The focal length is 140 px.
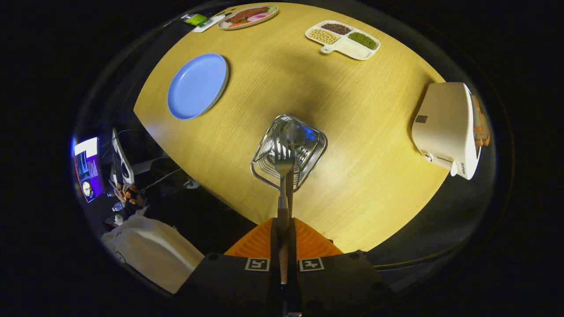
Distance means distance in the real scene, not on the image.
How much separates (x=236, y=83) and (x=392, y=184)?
16.66 inches

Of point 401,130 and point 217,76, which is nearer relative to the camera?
point 401,130

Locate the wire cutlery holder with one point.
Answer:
[289, 152]

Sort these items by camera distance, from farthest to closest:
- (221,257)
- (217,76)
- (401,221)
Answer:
1. (401,221)
2. (217,76)
3. (221,257)

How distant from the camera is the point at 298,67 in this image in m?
0.224

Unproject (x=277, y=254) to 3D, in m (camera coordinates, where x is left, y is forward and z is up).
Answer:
(0.005, 0.077, -0.067)

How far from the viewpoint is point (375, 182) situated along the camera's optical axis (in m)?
0.260

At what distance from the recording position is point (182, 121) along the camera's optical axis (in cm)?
29.6

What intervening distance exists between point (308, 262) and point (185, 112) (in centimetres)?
40.8

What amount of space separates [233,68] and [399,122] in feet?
1.273

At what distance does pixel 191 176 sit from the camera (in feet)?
1.109

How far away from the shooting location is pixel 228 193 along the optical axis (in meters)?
0.326

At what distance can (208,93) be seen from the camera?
0.853 ft

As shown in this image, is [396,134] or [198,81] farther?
[198,81]

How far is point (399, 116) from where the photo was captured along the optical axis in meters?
0.215

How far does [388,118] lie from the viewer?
22.3cm

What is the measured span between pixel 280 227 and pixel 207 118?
303 mm

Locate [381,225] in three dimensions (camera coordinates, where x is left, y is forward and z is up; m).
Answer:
(-0.250, 0.283, -0.184)
